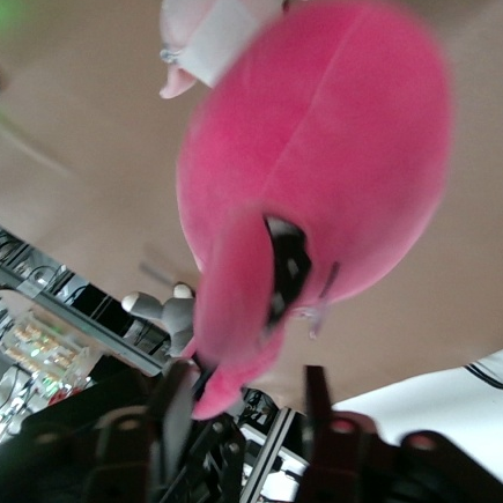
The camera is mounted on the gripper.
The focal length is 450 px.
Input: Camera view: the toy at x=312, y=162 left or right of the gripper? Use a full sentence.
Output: The lateral correction needed for the toy at x=312, y=162 is to the right.
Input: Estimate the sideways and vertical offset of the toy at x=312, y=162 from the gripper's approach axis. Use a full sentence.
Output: In gripper coordinates, pointing the fingers straight at the toy at x=312, y=162 calls for a shift of 2.6cm to the right and 9.2cm up.
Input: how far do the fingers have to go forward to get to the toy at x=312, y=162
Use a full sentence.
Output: The remaining forward travel before the fingers are even with the toy at x=312, y=162 is 3.2cm.
